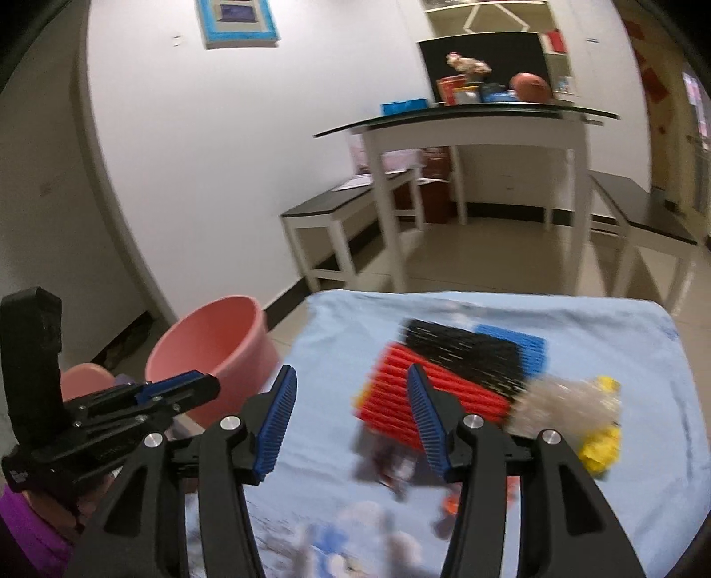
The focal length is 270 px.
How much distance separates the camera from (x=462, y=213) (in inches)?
65.62

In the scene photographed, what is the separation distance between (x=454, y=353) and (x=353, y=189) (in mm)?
1248

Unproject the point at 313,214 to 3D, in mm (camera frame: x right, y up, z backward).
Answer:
(-170, 358, -1080)

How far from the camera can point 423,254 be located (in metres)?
1.490

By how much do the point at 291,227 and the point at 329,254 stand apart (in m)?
0.360

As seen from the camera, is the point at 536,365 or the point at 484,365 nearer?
the point at 484,365

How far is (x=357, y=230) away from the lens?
1.712 metres

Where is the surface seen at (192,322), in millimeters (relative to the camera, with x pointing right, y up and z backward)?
(-301, -38, -444)

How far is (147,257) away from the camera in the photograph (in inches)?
29.01

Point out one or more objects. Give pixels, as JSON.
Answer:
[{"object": "crumpled clear wrapper", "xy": [564, 407]}]

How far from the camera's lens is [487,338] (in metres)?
0.175

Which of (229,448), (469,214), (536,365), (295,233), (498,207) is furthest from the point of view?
(469,214)

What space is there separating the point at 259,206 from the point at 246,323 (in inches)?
32.07

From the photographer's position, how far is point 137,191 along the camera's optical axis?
2.136 feet

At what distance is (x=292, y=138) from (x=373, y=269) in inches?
32.55

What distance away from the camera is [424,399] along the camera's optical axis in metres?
0.095

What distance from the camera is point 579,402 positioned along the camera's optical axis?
13.5cm

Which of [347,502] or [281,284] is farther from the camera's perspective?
[281,284]
